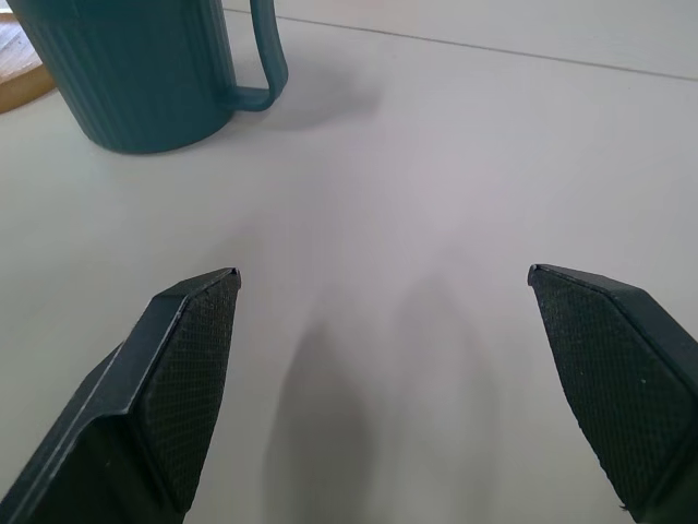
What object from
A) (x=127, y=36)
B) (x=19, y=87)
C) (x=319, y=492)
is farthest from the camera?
(x=19, y=87)

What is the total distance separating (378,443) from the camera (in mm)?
120

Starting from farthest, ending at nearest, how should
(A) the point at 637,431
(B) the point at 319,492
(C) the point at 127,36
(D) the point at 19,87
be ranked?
(D) the point at 19,87, (C) the point at 127,36, (B) the point at 319,492, (A) the point at 637,431

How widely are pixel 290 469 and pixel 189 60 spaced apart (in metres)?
0.161

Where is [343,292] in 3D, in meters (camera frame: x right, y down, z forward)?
(0.000, 0.011, 0.153)

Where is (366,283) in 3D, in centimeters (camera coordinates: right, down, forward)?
(0.9, 0.8, 15.5)

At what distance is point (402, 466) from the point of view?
0.381 feet

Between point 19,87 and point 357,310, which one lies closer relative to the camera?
point 357,310

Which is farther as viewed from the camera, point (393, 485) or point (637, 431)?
point (393, 485)

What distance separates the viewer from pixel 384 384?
0.131m

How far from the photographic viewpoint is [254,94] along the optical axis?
0.668 feet

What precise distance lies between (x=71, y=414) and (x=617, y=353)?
0.271 ft

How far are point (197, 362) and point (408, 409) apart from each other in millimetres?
73

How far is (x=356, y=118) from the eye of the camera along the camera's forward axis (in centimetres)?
21.9

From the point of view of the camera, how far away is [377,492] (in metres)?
0.112

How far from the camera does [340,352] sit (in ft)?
0.453

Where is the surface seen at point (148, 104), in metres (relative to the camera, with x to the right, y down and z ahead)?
(-0.083, -0.067, 0.183)

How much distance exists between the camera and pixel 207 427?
7.6cm

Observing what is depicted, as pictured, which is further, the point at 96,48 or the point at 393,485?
the point at 96,48

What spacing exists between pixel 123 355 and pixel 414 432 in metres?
0.086

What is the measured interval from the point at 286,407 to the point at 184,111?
138 mm

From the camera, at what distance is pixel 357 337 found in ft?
0.463
